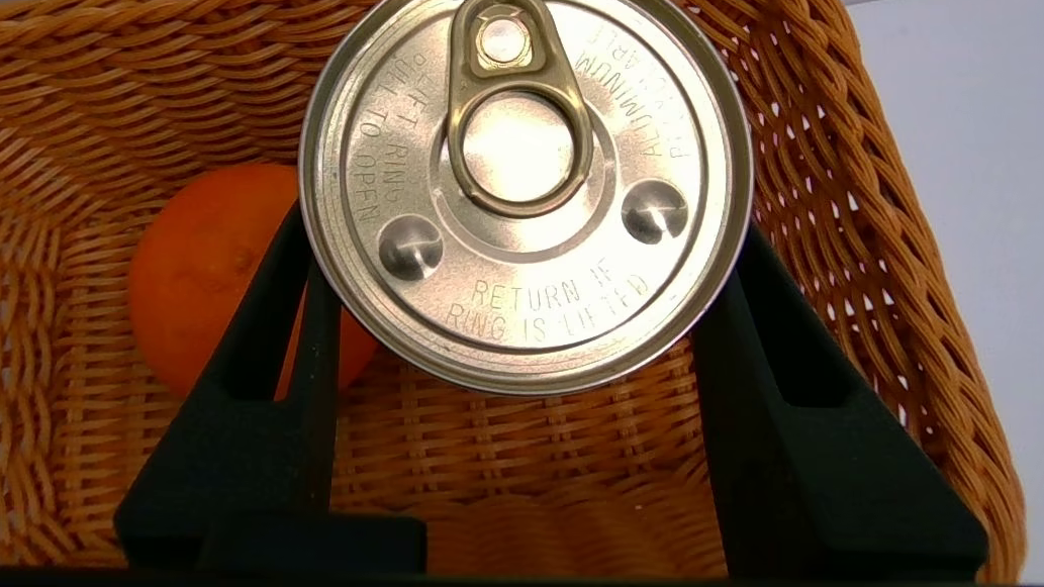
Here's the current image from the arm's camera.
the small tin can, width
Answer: 0.068 meters.
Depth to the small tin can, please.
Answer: 0.097 meters.
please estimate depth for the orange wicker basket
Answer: 0.219 meters.
